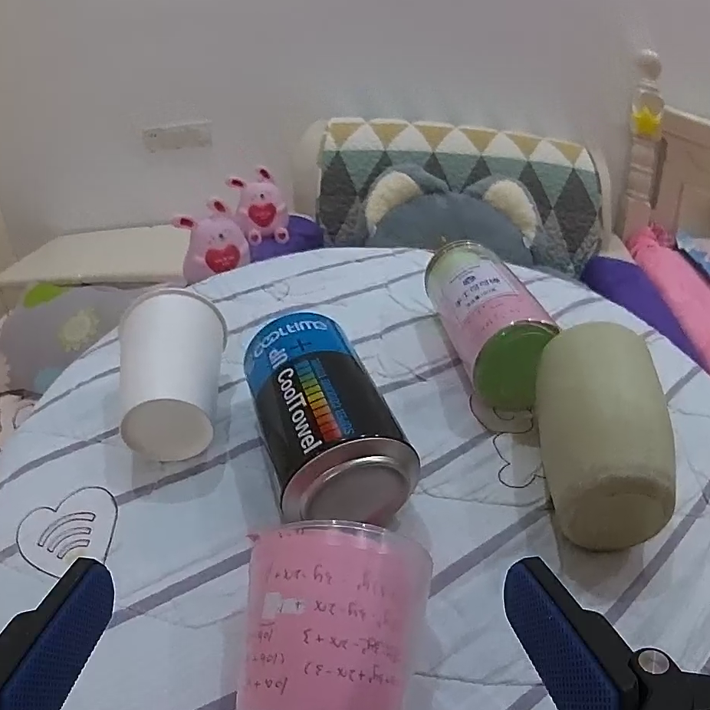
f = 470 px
Would choosing the pink cup near column 335, row 593 be an error if the request was for whichever of the pink cup near column 335, row 593 and the white paper cup near column 172, row 334 is further left in the image? yes
Would pushing the pink cup near column 335, row 593 to the left, as seen from the camera, move it toward the white paper cup near column 172, row 334? yes
Using a heat-style depth colormap where near is light and far is dark, would the pink cup near column 335, row 593 or the white paper cup near column 172, row 334 be the lighter patch? Answer the white paper cup near column 172, row 334 or the pink cup near column 335, row 593. the pink cup
